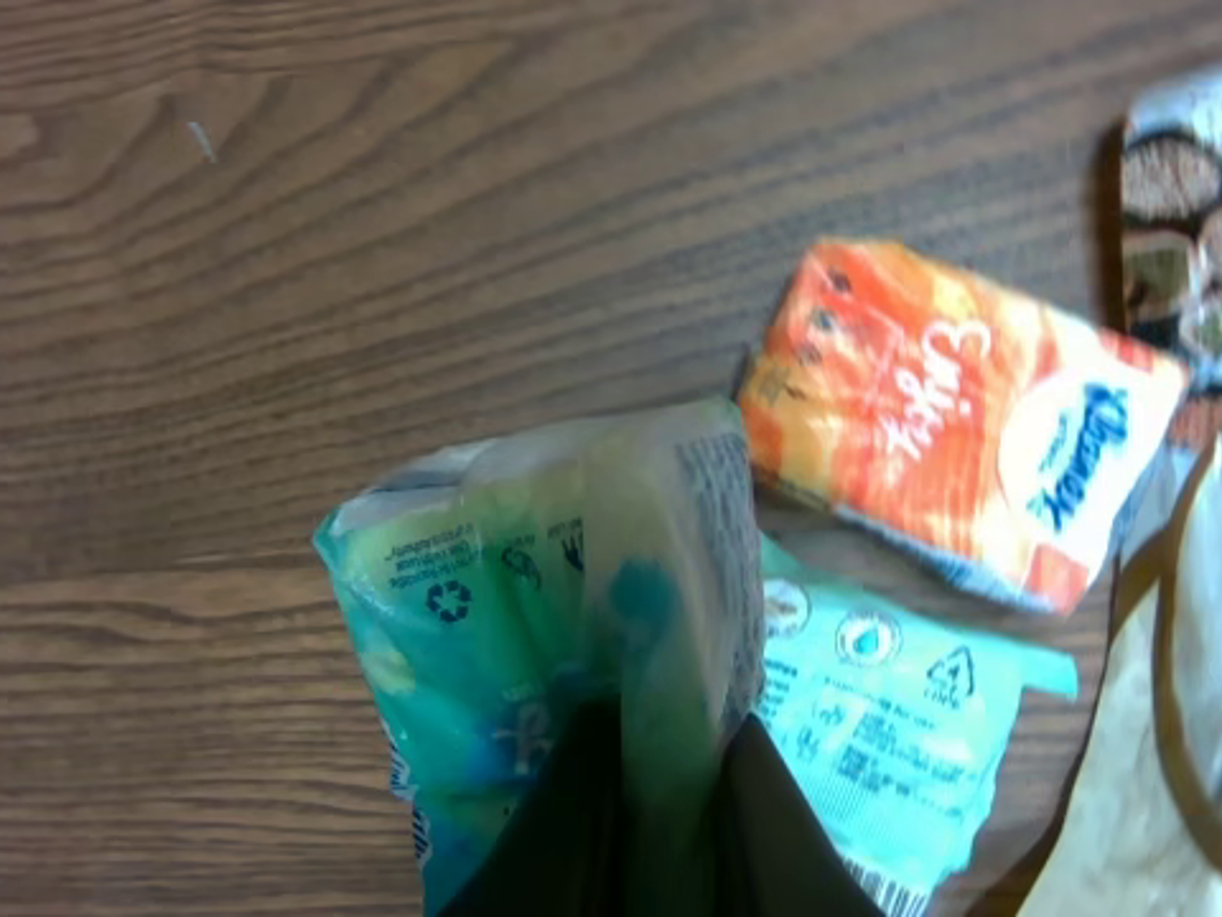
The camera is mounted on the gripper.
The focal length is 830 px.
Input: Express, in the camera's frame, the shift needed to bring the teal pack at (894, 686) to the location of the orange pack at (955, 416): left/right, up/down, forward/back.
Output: right: 15 mm, up: 49 mm, forward: 10 mm
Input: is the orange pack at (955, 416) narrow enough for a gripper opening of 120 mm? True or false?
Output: true
